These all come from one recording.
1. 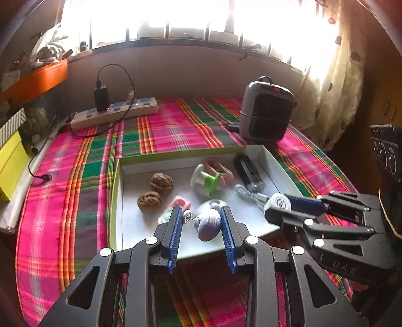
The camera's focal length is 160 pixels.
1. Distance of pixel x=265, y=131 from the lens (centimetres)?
Maybe 30.6 centimeters.
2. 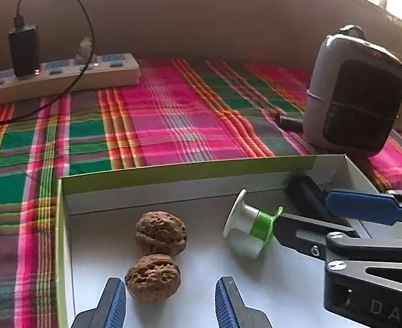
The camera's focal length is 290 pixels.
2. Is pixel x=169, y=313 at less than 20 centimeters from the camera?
Yes.
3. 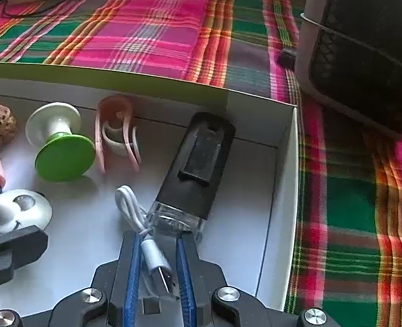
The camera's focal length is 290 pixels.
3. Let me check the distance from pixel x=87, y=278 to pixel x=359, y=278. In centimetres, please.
Around 13.8 centimeters.
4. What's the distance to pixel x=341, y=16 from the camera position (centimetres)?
It's about 14.2 centimeters away.
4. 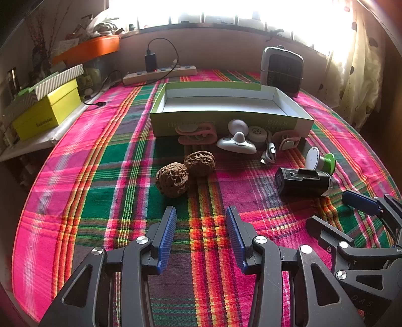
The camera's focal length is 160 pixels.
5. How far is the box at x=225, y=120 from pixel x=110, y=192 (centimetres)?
Somewhere around 15.7 centimeters.
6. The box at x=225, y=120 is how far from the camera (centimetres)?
Close to 18.4 centimeters.
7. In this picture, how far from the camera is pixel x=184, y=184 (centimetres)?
12.9 centimeters or so.
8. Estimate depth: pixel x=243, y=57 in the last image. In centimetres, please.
Roughly 51.8 centimeters from the viewpoint.
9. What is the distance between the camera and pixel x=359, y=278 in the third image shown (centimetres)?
The depth is 12.6 centimeters.
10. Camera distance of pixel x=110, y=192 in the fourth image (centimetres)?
13.9 centimeters or so.
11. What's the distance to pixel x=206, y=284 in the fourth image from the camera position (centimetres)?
I'd say 8.8 centimeters.
